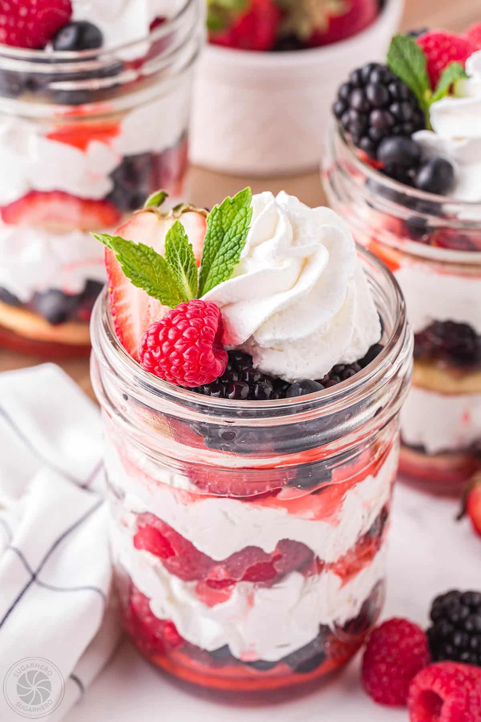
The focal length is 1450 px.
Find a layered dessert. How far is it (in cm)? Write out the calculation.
Location: (247, 437)
Opposite edges: (240, 195), (258, 686)
Span in pixels = √((258 - 240)² + (686 - 195)²) = 491 px
Physical span ≈ 12.5 cm
Distance from the camera = focal length · physical span / span in pixels = 1450 · 12.5 / 491 = 36.9 cm
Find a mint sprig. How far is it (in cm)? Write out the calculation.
Location: (180, 252)
Opposite edges: (127, 276), (249, 224)
Span in pixels = √((249 - 127)² + (276 - 224)²) = 133 px
Physical span ≈ 3.3 cm
Distance from the camera = focal length · physical span / span in pixels = 1450 · 3.3 / 133 = 36.0 cm
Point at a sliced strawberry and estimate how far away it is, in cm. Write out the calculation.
Location: (137, 299)
Opposite edges: (118, 338), (170, 213)
Span in pixels = √((170 - 118)² + (338 - 213)²) = 135 px
Physical span ≈ 3.5 cm
Distance from the camera = focal length · physical span / span in pixels = 1450 · 3.5 / 135 = 37.6 cm
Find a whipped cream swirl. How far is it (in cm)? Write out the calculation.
Location: (297, 292)
Opposite edges: (279, 193), (313, 378)
Span in pixels = √((313 - 279)² + (378 - 193)²) = 188 px
Physical span ≈ 4.8 cm
Distance from the camera = focal length · physical span / span in pixels = 1450 · 4.8 / 188 = 37.0 cm
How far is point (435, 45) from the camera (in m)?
0.464
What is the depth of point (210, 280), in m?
0.368
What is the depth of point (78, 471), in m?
0.468
